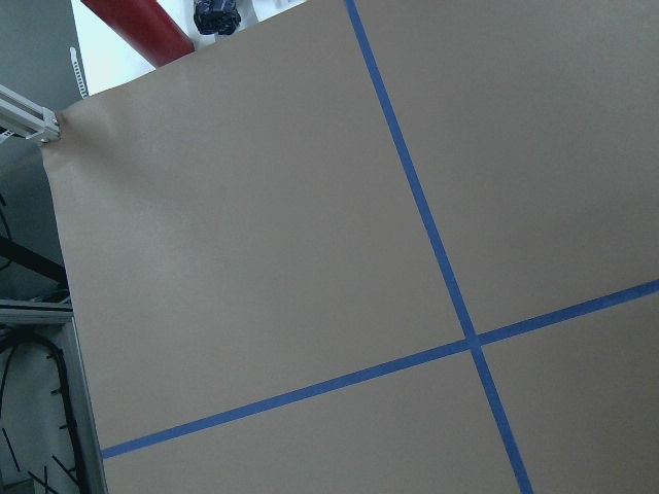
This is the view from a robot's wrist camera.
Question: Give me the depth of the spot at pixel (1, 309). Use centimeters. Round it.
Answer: 114cm from the camera.

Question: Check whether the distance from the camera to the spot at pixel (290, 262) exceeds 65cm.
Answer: no

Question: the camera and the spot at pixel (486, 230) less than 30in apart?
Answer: yes

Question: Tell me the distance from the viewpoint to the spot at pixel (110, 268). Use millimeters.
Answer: About 534mm from the camera.

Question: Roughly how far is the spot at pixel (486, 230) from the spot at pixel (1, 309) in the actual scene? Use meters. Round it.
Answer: 1.17m

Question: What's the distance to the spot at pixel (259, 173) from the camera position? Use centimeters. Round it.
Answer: Its depth is about 51cm.

